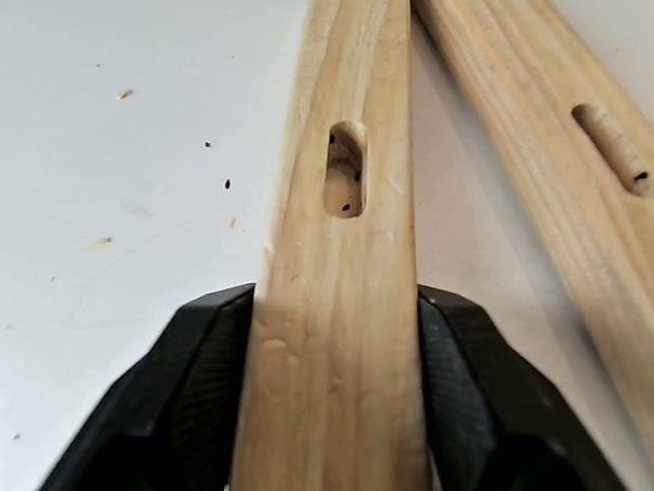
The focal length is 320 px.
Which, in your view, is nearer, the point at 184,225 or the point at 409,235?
the point at 409,235

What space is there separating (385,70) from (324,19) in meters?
0.032

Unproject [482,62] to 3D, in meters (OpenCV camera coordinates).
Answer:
(0.051, -0.059, 0.112)

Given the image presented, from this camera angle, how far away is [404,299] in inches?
2.99

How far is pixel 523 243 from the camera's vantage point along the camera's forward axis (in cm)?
10.4

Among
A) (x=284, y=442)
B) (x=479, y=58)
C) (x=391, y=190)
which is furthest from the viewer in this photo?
(x=479, y=58)

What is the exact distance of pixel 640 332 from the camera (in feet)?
0.236

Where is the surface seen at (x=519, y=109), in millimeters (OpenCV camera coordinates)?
(57, -40, 100)

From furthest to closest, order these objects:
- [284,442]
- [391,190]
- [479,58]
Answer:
[479,58]
[391,190]
[284,442]

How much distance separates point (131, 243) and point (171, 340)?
0.054m

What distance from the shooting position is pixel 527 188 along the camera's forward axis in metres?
0.098

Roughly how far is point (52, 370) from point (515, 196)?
14.7 cm

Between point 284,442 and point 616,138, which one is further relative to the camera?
point 616,138

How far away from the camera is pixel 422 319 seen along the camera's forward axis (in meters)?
0.076

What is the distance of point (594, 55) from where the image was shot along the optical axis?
105mm

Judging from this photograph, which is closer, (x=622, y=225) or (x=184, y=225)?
(x=622, y=225)

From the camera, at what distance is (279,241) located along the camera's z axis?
3.35 inches

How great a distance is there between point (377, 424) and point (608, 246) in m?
0.070

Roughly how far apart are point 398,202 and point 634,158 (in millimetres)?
63

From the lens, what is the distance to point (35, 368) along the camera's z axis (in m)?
0.085

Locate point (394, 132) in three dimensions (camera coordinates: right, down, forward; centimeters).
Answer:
(2.0, -3.2, 9.7)

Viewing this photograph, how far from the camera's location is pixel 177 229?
105mm

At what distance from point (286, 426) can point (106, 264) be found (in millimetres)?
74
